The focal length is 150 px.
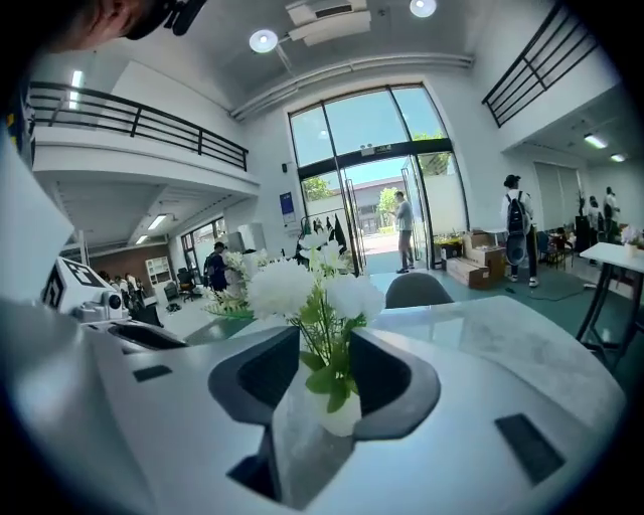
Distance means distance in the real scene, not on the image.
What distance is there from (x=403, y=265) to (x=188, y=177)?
14.435 feet

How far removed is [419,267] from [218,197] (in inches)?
210.02

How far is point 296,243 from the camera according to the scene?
3.381 metres

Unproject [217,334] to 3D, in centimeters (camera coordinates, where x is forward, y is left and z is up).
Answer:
(201.1, 169.9, -133.7)

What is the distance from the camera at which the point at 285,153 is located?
124.32 inches

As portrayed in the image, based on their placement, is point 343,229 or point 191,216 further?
point 191,216

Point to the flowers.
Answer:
(301, 286)

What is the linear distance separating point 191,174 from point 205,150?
894mm

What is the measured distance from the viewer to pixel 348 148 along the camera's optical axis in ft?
9.760

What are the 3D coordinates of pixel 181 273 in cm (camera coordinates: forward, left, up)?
(453.0, 534.7, -78.1)

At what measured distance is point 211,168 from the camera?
2173 millimetres

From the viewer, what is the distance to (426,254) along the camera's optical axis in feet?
9.756

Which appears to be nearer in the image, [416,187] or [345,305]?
[345,305]

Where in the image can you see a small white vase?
(340, 412)

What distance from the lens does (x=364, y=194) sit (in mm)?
3283

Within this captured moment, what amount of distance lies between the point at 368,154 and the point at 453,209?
2174mm

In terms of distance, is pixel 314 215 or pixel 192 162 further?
pixel 314 215

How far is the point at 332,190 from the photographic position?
323.1cm

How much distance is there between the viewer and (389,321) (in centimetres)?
51.1
